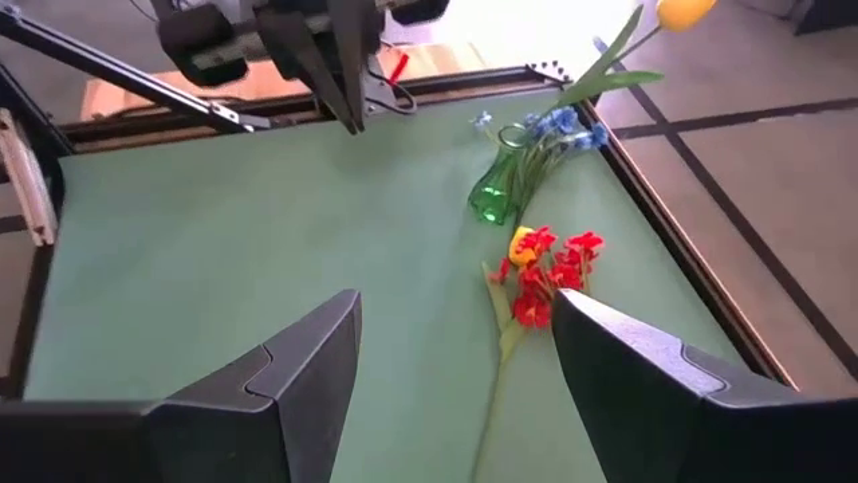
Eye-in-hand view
If pixels are streamed from the bottom row upward, does the yellow tulip @ (677, 22) arrive before the leaf @ (511, 336)?
No.
To centre the yellow tulip @ (677, 22), which direction would be productive to pan, left or right?
Right.
If you subtract the horizontal image position of the leaf @ (511, 336) from that of the yellow tulip @ (677, 22), measured from the left edge, is the result positive?
Yes.
Of the gripper's left or right sides in the wrist camera view, which one lacks the leaf @ (511, 336)?
Left.
